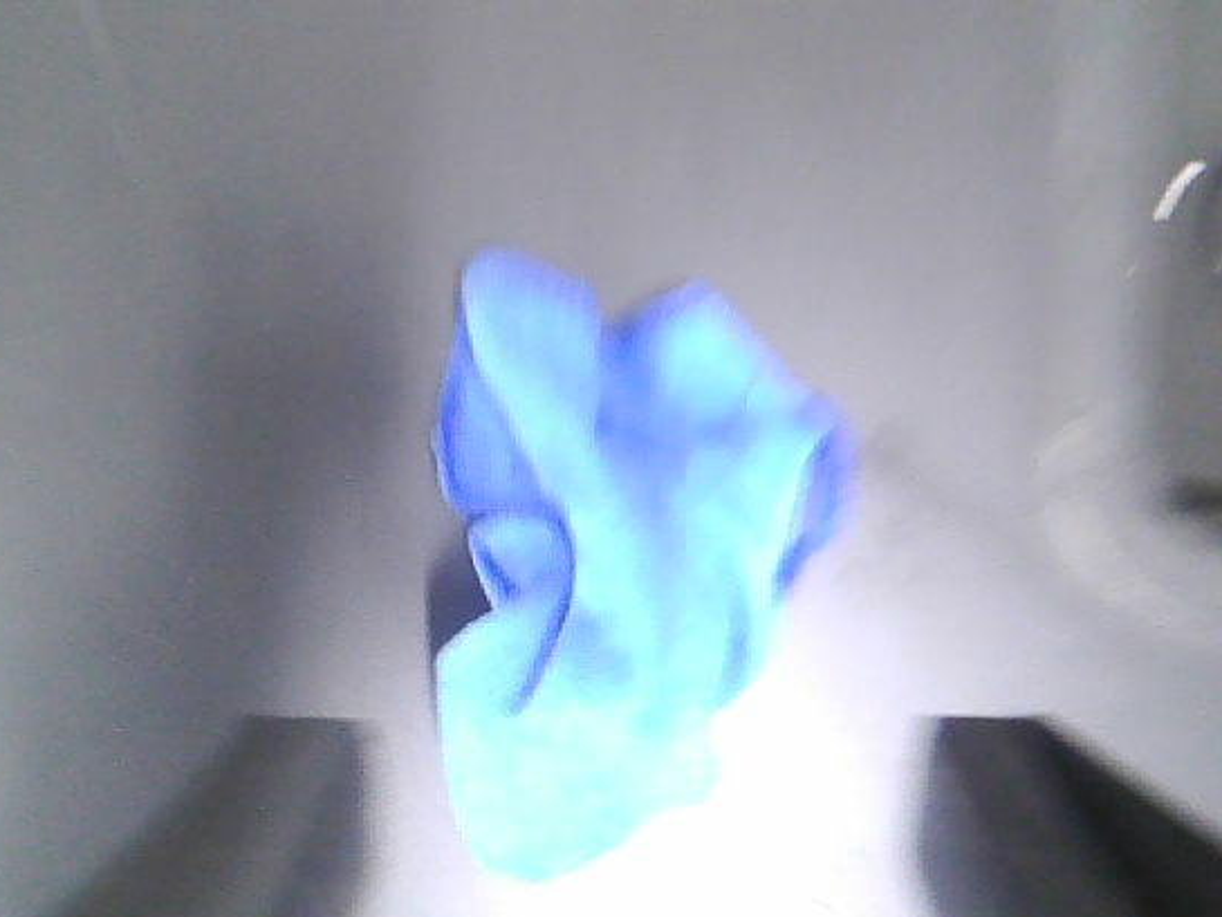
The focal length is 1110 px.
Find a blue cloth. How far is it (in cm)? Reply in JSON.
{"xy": [646, 480], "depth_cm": 28.6}
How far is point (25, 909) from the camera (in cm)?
27.7
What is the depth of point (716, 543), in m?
0.289
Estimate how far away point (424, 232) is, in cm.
28.9
